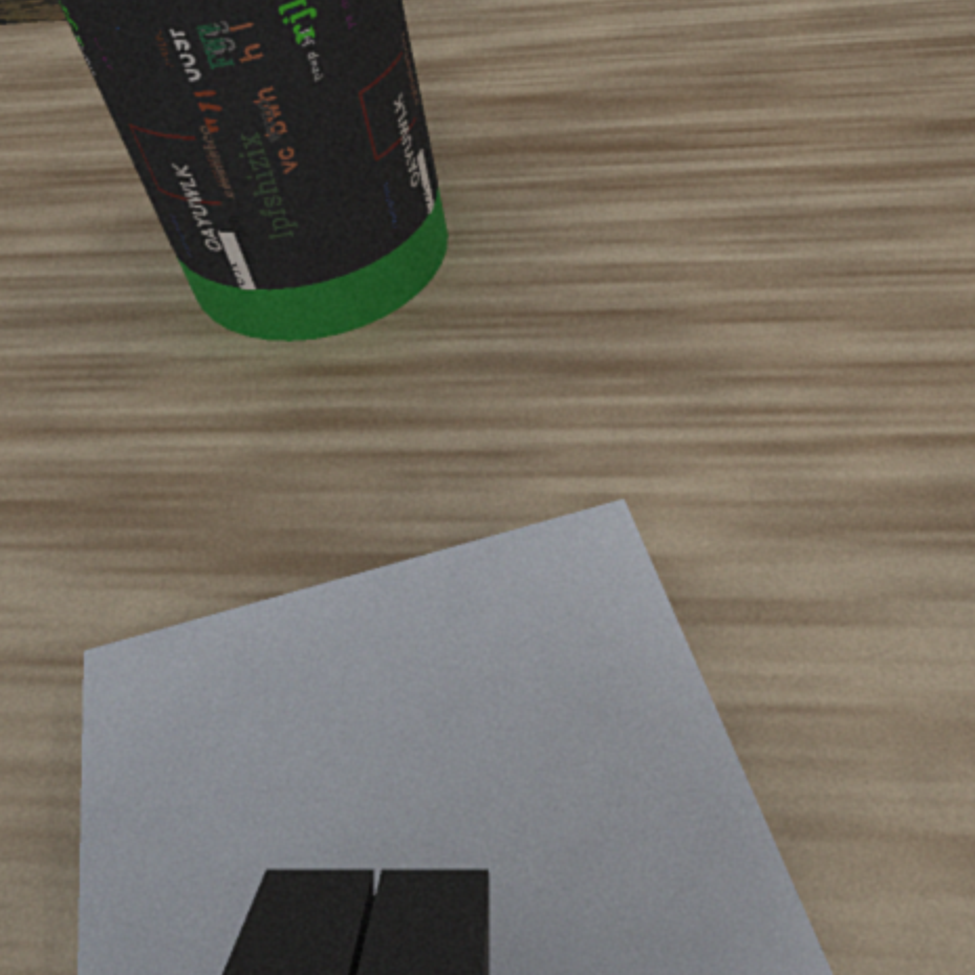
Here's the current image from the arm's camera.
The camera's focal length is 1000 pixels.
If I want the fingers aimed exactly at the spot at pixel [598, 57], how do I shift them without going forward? 3.9 centimetres to the right, then 13.3 centimetres up
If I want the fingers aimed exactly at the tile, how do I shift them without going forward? 0.4 centimetres to the right, then 0.2 centimetres up
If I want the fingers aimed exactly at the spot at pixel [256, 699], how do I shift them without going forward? 2.6 centimetres to the left, then 0.6 centimetres up
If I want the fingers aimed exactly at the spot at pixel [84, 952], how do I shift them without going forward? 4.4 centimetres to the left, then 1.8 centimetres down
